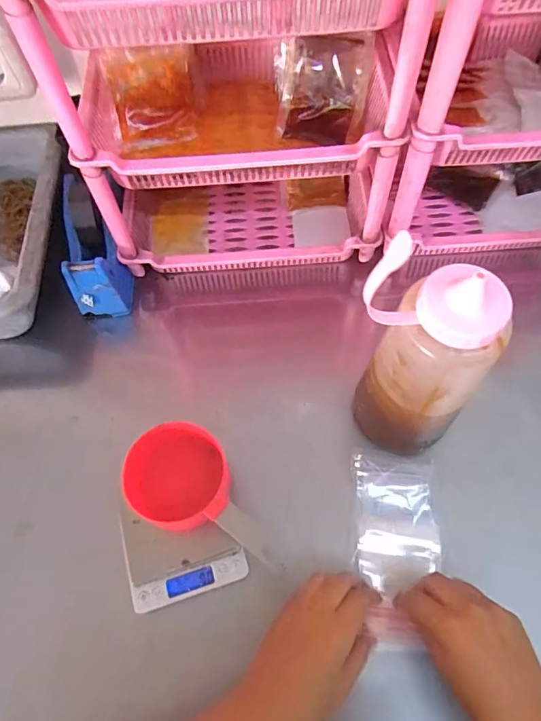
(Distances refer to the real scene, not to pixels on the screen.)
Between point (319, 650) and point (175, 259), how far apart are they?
425 millimetres

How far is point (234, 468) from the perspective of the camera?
47.5cm

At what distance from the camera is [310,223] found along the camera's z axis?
2.066 feet

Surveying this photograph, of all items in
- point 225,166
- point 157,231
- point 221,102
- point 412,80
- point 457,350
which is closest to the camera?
point 457,350

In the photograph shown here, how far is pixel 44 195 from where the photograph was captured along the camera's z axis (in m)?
0.537

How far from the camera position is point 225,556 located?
43.4cm

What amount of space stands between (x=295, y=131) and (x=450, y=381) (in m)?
0.318

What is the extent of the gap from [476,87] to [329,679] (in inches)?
22.50

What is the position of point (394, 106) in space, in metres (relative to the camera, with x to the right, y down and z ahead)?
(0.103, -0.211, 0.396)

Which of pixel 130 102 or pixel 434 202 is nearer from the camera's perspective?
pixel 130 102

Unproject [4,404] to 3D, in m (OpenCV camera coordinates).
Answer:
(-0.299, 0.050, 0.535)

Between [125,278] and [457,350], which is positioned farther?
[125,278]

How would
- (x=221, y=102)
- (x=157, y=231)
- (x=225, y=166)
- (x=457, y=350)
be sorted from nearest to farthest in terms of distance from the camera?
(x=457, y=350) < (x=225, y=166) < (x=221, y=102) < (x=157, y=231)

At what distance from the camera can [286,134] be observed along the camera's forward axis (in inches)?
19.77

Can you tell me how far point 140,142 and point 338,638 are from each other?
0.494 m

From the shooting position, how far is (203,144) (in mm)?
500

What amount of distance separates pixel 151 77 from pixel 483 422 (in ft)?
1.619

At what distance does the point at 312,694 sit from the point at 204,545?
0.492 feet

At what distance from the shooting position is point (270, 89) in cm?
53.6

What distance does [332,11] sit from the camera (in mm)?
340

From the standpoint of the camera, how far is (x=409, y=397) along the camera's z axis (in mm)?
377

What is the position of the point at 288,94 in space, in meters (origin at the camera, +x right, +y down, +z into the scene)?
(0.019, -0.276, 0.493)

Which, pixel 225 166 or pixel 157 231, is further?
pixel 157 231
